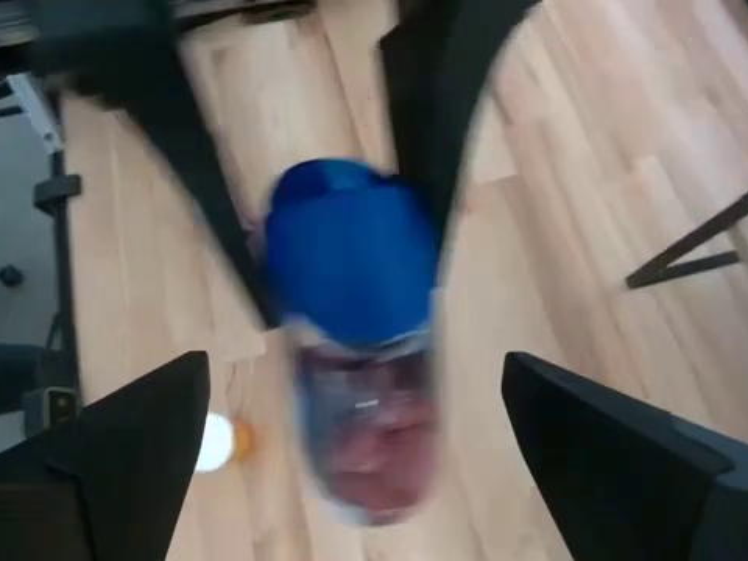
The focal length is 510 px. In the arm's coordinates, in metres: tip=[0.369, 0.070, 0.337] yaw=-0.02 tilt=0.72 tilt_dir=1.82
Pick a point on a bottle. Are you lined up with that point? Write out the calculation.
Bottle: pixel (349, 312)
Spot straight below the gripper: (362, 370)
Error right in the picture ≈ -0.002 m
Error up in the picture ≈ 0.012 m
Picture right, in the arm's axes = (cos(yaw), sin(yaw)) = (cos(-0.02), sin(-0.02)) = (1.000, -0.020)
Picture up, in the arm's axes = (-sin(yaw), cos(yaw)) = (0.020, 1.000)
Move = error right × picture right + error up × picture up = -0.002 × (1.000, -0.020) + 0.012 × (0.020, 1.000) = (-0.002, 0.012) m
Target = tip + move = (0.369, 0.070) + (-0.002, 0.012) = (0.367, 0.082) m
Length of the move = √((-0.002)² + 0.012²) = 0.012 m
Lined up (within 0.02 m)? 0.012 < 0.02, so yes
